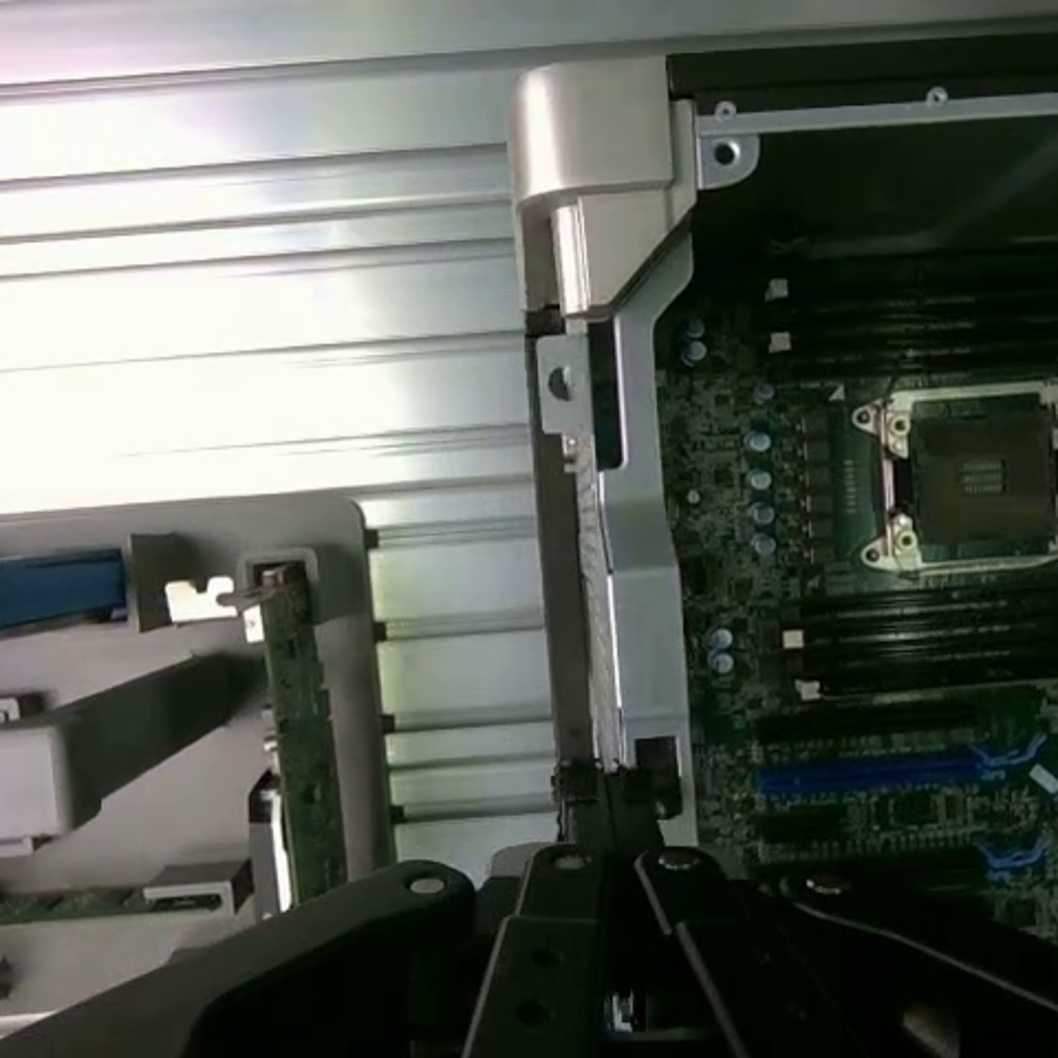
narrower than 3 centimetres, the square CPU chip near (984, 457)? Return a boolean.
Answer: False
